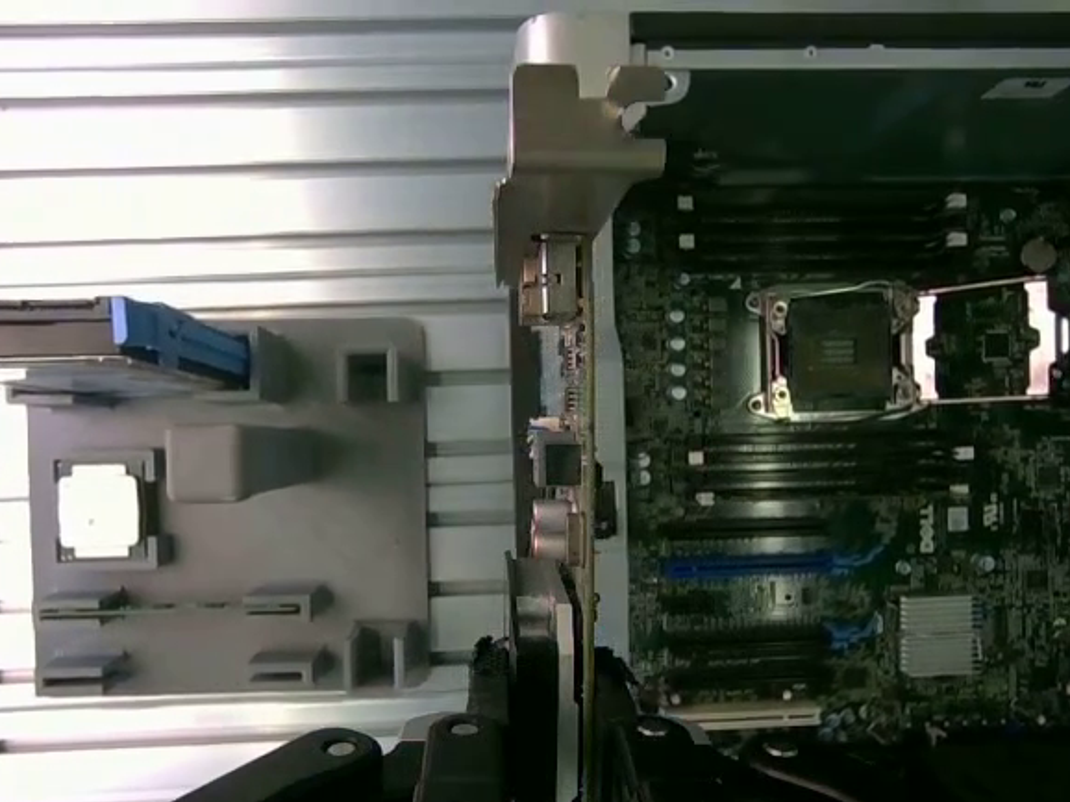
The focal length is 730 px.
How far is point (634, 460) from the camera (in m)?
0.396
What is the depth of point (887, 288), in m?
0.398
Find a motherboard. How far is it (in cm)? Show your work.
Pixel: (859, 508)
Edge pixels: (849, 187), (856, 736)
Apparent size = √((856 − 849)² + (736 − 187)²) = 549 px
Real size ≈ 30.3 cm
Distance = focal length × real size ÷ apparent size = 730 × 30.3 ÷ 549 = 40.3 cm
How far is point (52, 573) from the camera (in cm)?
39.9
